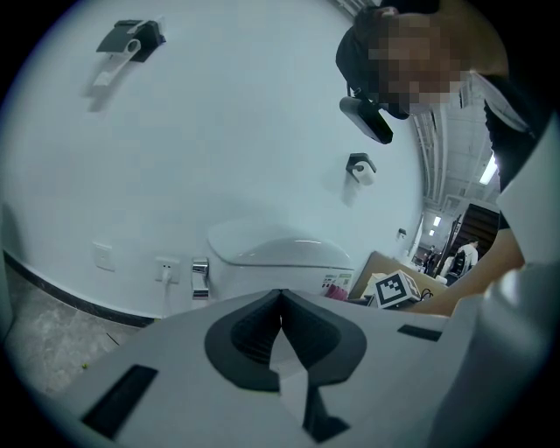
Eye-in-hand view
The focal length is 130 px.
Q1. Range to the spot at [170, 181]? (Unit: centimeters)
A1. 31.2 cm

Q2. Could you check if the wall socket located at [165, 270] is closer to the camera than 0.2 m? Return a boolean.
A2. false

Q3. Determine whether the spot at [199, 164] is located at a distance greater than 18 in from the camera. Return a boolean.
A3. false

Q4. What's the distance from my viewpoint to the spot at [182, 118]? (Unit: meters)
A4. 0.271 m

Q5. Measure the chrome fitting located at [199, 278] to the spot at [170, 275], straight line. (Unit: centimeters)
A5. 36.3 cm

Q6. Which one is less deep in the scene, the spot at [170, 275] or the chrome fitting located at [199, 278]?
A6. the chrome fitting located at [199, 278]

